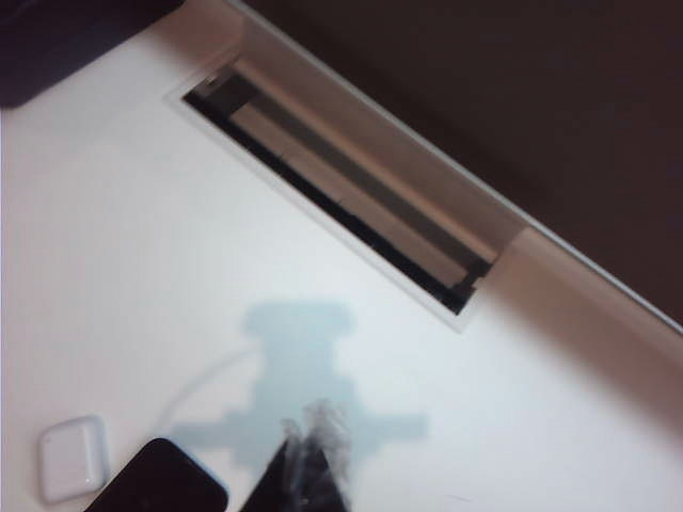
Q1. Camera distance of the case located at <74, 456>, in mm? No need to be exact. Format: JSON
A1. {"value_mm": 377}

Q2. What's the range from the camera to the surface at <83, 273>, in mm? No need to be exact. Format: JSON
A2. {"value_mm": 436}

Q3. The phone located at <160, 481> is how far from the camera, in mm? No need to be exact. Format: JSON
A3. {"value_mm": 371}

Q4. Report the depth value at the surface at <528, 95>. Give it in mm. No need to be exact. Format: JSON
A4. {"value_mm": 408}

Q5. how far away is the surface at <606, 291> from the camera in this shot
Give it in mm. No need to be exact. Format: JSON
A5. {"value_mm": 519}

